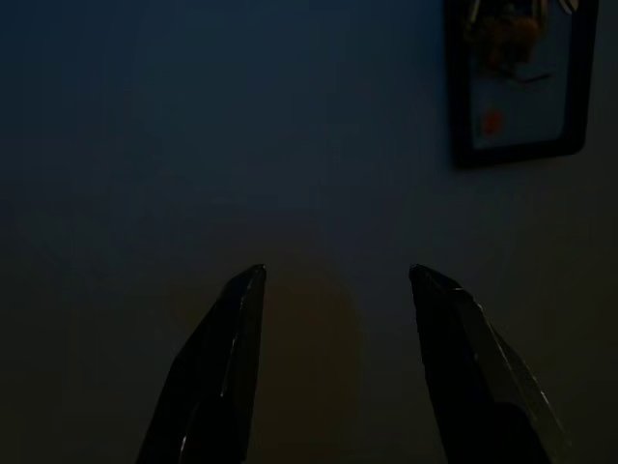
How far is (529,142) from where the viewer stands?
27.0cm

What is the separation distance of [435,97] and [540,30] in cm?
7.1

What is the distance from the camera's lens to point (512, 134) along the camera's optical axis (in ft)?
0.880

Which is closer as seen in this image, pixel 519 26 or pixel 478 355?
pixel 478 355

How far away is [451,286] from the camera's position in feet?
0.308

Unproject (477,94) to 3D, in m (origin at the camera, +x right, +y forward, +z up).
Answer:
(0.108, 0.259, 0.090)

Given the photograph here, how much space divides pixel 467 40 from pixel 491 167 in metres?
0.085

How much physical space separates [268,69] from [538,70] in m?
0.173

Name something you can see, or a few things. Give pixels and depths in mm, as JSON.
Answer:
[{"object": "framed tag", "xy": [519, 83], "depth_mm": 256}]

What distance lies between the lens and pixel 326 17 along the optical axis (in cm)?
23.8

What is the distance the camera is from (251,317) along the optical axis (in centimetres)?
9.2

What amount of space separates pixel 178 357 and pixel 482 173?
0.254 meters

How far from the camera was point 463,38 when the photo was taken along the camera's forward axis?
246mm

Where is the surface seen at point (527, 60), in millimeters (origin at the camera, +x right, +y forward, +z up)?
(137, 250, 108)

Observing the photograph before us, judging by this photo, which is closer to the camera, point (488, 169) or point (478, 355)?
point (478, 355)

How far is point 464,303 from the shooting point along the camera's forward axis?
0.081m

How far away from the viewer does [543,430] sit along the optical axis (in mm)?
60
